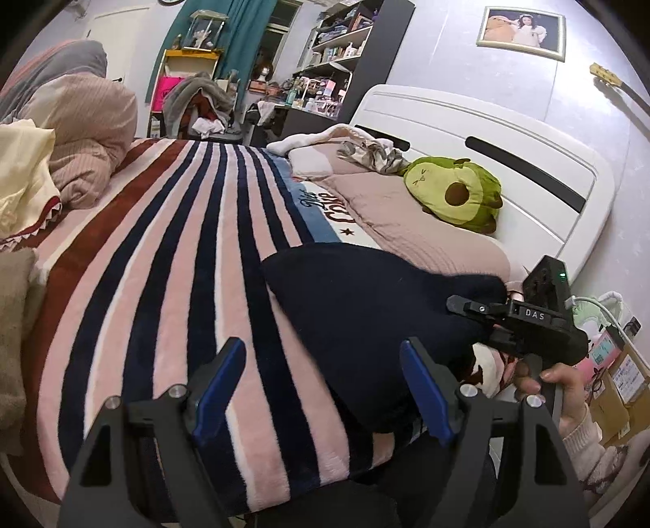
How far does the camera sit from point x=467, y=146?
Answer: 30.3 inches.
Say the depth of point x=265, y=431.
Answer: 7.3 inches.
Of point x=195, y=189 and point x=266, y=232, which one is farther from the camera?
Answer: Point x=195, y=189.
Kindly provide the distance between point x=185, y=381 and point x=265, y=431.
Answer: 3.5 inches.
